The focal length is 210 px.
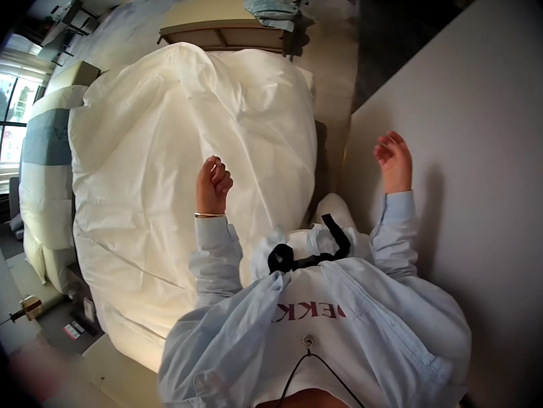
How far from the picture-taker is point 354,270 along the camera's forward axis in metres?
0.294

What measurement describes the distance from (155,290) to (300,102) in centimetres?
101.6

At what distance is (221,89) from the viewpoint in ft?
1.888

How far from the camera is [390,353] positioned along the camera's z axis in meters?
0.145

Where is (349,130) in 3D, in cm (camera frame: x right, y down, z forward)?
(51.5, -49.2, 126.7)

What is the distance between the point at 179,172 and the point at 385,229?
676 millimetres

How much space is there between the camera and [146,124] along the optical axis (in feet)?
2.271

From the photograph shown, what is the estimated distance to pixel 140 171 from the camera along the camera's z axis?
72.5cm

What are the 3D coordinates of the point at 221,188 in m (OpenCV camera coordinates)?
(-0.099, -0.029, 0.399)

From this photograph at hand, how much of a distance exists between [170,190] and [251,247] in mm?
371

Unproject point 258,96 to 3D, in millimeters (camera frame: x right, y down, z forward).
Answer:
(-43, -318, 559)

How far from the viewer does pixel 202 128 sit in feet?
2.209

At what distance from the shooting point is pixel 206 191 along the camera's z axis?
0.367 metres

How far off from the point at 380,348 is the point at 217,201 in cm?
35.4

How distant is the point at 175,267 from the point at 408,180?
893 millimetres

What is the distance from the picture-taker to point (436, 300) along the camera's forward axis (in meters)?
0.181

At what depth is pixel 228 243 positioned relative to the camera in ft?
1.281

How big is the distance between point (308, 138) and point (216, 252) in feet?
1.524
